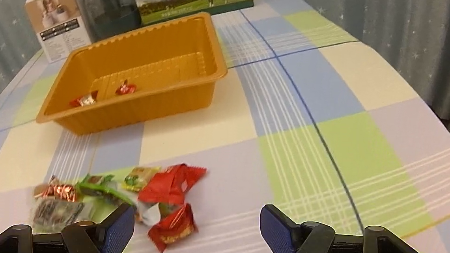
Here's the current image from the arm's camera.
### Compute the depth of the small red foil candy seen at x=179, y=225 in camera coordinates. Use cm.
around 25.3 cm

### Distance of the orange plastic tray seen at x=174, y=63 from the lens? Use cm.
around 51.0 cm

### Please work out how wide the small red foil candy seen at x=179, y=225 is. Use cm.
around 2.4 cm

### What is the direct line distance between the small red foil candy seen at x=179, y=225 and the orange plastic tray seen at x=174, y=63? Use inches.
around 13.1 in

